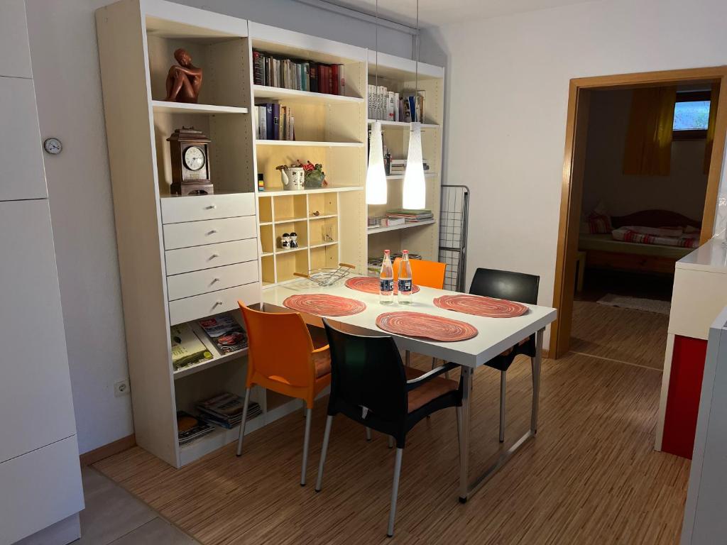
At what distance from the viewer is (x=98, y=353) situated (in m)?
2.83

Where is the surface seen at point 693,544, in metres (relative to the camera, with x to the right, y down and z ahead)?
(1.04, 0.85, 1.73)

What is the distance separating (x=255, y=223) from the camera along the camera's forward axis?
302 centimetres

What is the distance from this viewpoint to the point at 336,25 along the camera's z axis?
12.9 ft

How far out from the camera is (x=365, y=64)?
11.9 ft

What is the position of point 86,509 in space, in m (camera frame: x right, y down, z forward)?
(-1.27, 1.09, 2.53)

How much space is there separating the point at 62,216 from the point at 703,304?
10.4ft

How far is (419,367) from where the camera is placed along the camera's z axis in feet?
13.3

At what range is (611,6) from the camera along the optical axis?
3.72 meters

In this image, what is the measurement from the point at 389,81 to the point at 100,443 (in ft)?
10.8

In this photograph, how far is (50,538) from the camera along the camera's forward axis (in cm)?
225

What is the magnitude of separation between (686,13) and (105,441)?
428 centimetres

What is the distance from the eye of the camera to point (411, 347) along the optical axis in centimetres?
246

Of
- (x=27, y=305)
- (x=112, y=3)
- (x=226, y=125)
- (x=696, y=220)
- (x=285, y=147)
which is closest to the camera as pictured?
(x=27, y=305)

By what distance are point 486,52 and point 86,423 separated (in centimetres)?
378

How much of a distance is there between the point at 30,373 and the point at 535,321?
7.28 ft

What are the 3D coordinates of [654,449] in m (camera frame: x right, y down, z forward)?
(1.57, 0.96, 2.98)

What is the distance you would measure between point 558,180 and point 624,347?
156 centimetres

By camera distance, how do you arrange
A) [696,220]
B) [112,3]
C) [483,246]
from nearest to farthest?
[112,3], [483,246], [696,220]

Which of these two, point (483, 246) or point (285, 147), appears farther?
point (483, 246)

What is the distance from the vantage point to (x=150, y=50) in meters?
2.85

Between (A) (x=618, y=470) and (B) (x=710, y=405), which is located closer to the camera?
(B) (x=710, y=405)
